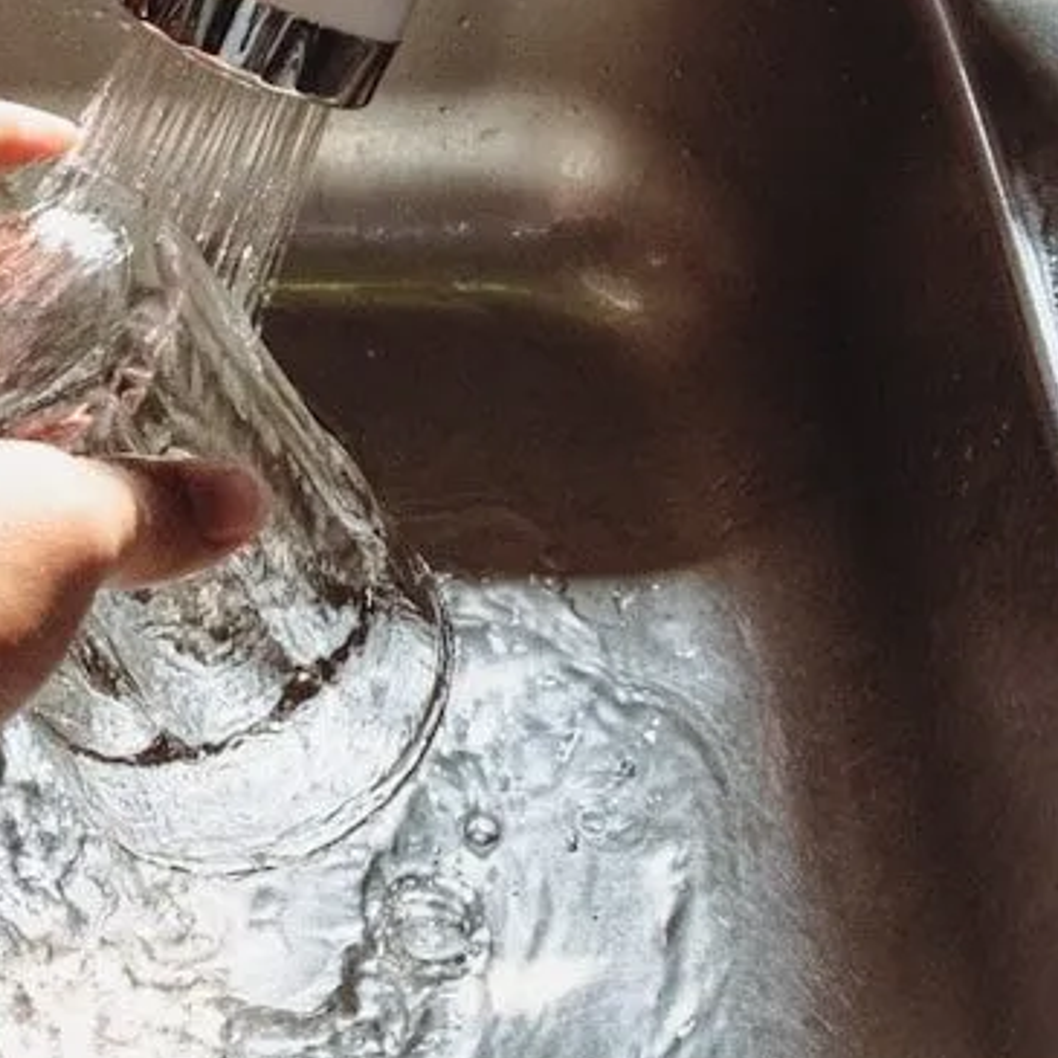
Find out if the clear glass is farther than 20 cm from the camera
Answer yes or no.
Yes.
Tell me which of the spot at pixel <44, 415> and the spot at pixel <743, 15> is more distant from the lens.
spot at pixel <743, 15>
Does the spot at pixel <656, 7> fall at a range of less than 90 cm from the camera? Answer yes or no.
Yes.
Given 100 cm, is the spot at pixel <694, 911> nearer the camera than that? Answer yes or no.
Yes.
